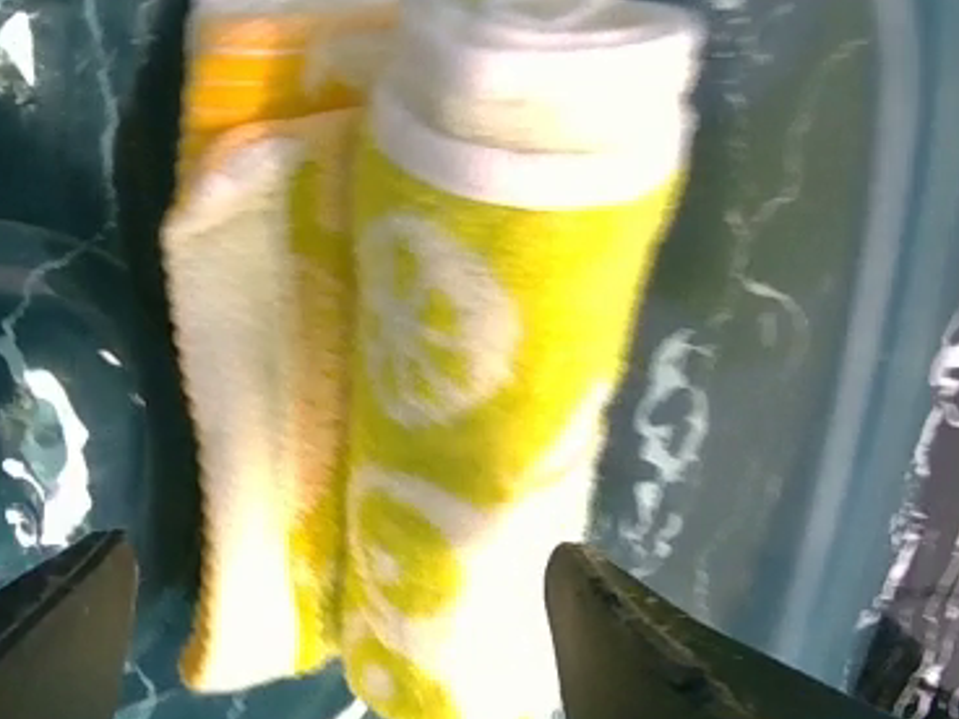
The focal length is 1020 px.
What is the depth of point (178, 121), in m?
0.167
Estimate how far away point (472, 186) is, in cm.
13.7
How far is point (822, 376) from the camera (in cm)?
28.9
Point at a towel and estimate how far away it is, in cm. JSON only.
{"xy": [418, 222], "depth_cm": 14.3}
